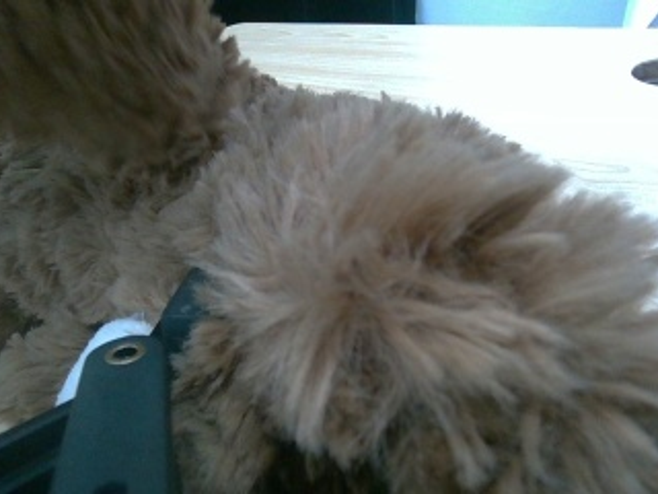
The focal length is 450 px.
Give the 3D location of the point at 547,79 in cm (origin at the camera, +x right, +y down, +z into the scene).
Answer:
(16.3, -12.5, 33.3)

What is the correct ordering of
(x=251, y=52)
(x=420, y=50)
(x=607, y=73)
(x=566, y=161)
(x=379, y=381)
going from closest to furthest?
(x=379, y=381) < (x=566, y=161) < (x=607, y=73) < (x=420, y=50) < (x=251, y=52)

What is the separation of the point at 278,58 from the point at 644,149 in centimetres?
35.9

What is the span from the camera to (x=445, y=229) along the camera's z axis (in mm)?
70

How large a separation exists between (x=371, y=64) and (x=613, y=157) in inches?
9.39

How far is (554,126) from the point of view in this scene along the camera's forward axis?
283 mm

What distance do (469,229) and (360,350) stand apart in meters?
0.026

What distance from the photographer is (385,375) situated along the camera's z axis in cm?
6.1

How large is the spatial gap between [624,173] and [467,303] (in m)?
0.222

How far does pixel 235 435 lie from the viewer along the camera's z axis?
68 mm

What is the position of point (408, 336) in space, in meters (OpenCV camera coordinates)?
(0.011, 0.012, 0.062)

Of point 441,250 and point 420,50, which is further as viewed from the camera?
point 420,50

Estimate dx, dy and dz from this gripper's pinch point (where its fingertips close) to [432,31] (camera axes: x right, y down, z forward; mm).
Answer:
(99, -225, 343)

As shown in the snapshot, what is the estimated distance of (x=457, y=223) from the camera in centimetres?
7.0

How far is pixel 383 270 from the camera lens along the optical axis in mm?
67

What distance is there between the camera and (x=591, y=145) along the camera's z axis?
0.855 ft

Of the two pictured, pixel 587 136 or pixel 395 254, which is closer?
pixel 395 254

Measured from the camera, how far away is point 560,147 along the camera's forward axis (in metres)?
0.263

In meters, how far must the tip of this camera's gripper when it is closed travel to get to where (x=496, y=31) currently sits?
0.406

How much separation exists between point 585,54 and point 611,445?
1.265ft

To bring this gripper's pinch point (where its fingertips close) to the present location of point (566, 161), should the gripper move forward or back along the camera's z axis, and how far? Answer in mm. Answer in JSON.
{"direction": "forward", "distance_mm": 139}

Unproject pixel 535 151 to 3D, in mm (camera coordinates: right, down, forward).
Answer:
(122, -57, 265)

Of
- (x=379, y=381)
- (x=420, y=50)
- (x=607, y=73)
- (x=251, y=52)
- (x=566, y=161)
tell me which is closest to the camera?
(x=379, y=381)

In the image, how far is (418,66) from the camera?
394mm

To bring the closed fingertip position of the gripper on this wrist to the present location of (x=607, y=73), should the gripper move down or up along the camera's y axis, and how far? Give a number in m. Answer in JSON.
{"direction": "up", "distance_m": 0.132}

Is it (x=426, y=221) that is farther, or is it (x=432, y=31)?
(x=432, y=31)
